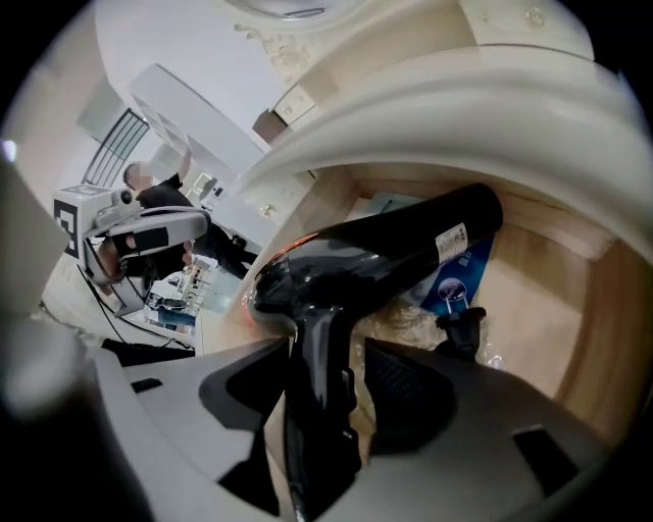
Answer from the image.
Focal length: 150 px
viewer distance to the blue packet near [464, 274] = 10 cm.
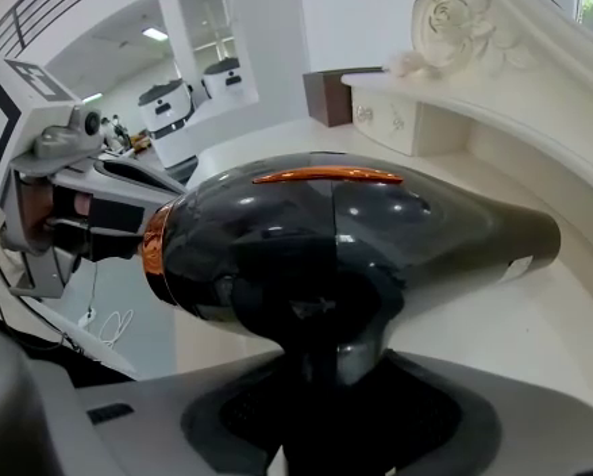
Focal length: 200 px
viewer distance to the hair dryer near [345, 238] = 7 cm.
